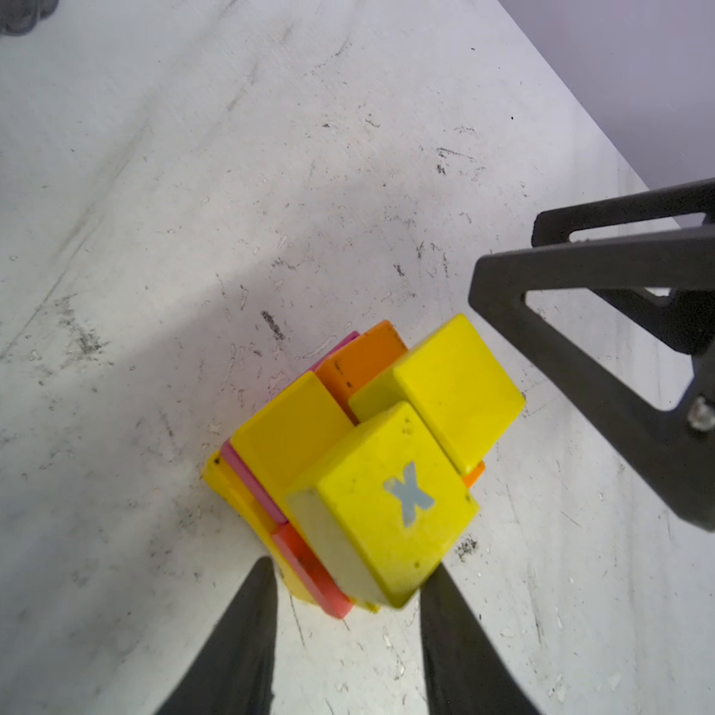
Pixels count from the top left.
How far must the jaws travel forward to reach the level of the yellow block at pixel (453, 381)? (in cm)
2.6 cm
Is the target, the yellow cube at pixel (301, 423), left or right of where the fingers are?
left
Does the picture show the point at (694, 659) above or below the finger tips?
below
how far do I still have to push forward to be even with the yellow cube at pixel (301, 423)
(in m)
0.032 m
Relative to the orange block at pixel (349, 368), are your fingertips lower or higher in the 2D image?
lower
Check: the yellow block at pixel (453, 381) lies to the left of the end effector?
no
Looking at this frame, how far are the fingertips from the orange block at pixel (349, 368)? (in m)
0.056 m
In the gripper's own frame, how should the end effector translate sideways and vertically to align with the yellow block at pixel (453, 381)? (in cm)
2.6 cm to the right; 3.6 cm up
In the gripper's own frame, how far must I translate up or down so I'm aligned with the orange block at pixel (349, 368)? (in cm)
2.7 cm up
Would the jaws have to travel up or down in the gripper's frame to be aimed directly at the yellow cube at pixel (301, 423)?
up
